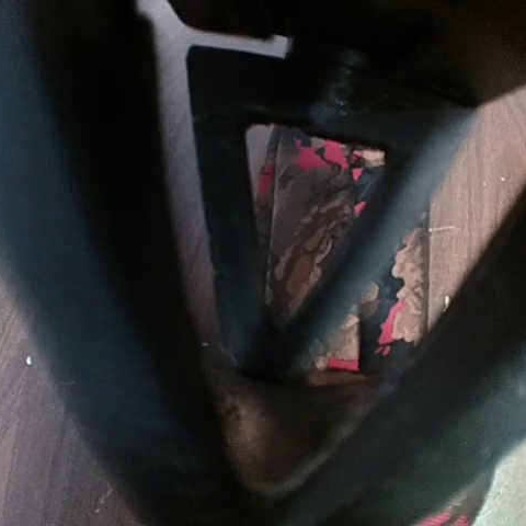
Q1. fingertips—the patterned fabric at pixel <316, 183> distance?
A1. 102 millimetres.

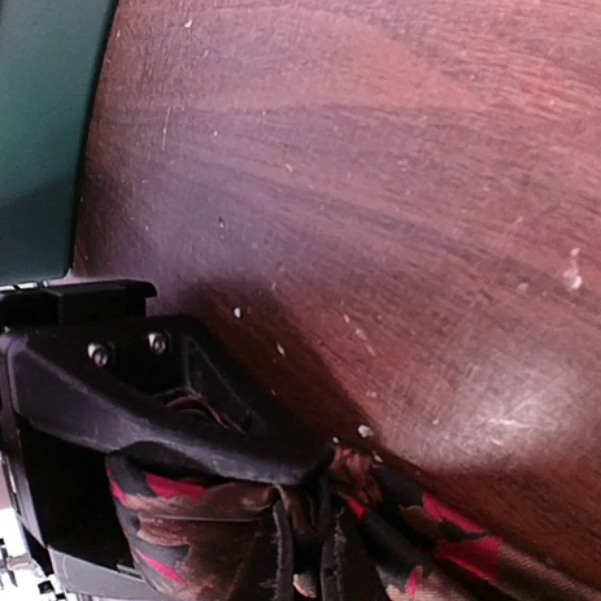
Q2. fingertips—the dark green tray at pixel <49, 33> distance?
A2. 305 millimetres.

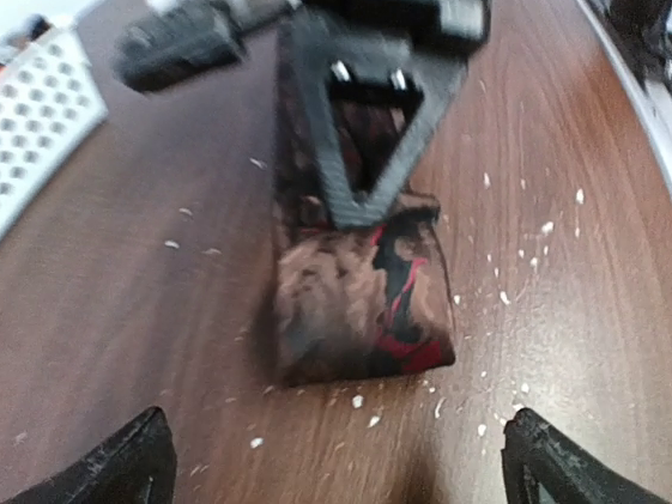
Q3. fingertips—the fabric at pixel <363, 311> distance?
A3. 38 millimetres.

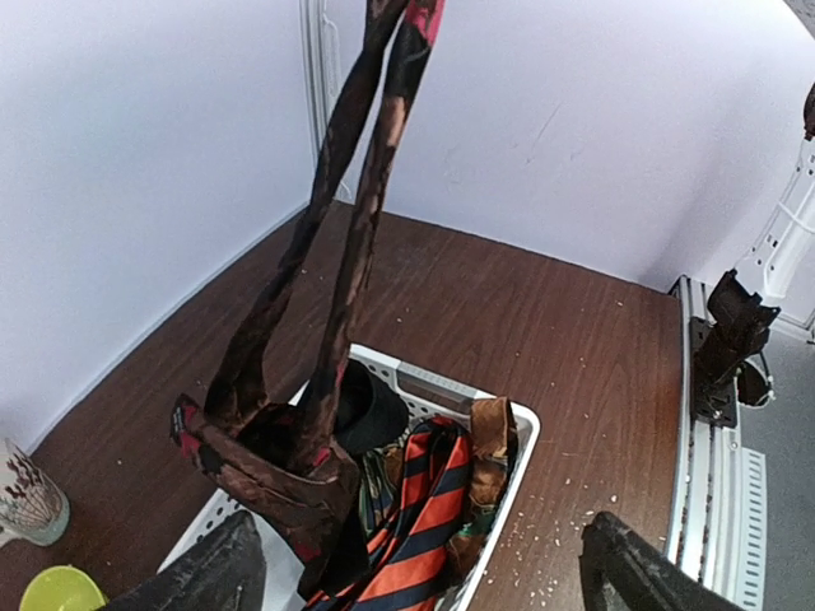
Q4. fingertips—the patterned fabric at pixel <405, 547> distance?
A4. 224 millimetres.

